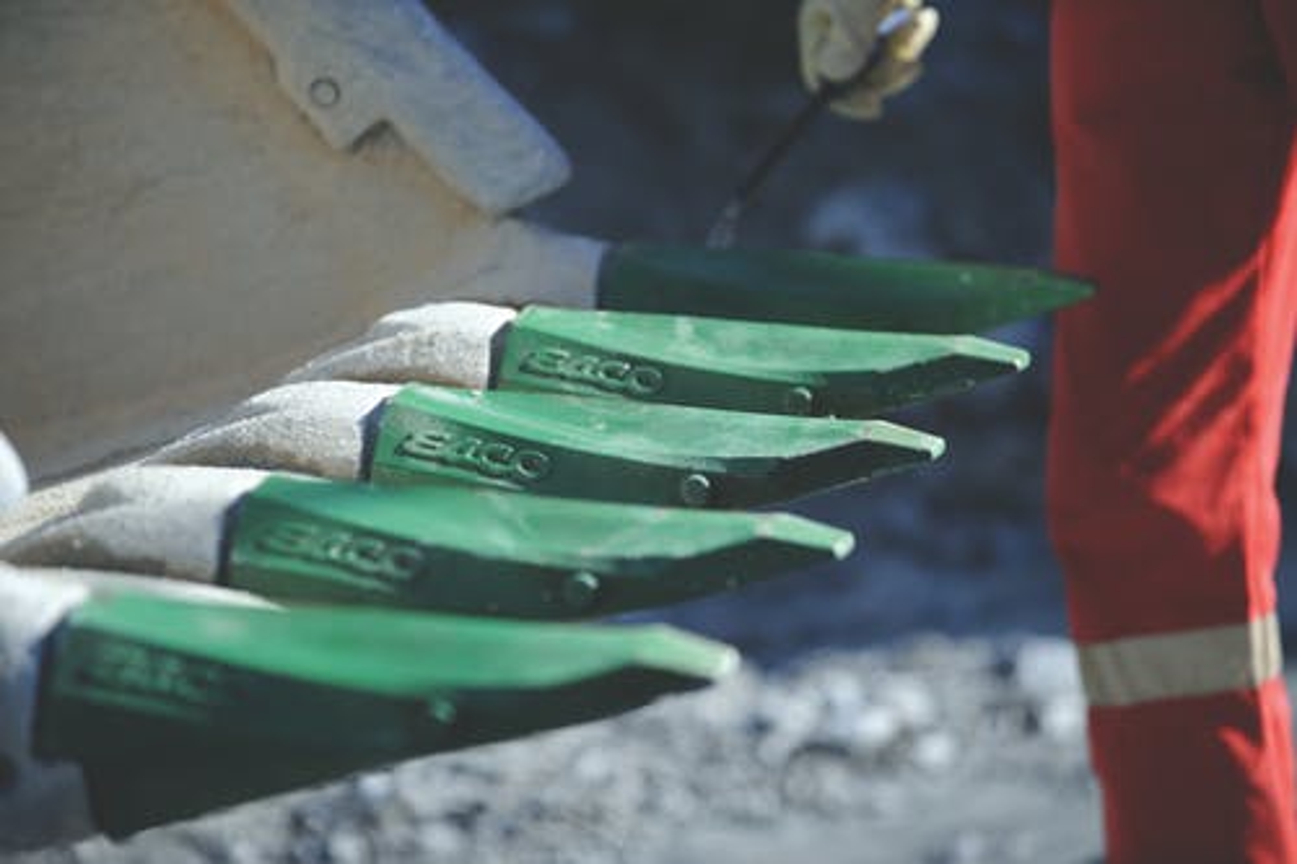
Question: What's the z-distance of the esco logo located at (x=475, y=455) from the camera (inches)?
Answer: 87.5 in.

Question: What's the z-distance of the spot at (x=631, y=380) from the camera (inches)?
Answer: 91.8 in.

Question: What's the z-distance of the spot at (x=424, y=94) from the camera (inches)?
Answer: 102.4 in.

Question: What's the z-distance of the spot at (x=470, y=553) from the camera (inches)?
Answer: 80.2 in.

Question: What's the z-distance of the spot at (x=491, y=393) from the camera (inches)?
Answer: 91.0 in.

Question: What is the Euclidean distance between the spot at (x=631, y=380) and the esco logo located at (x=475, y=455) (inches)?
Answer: 6.6 in.

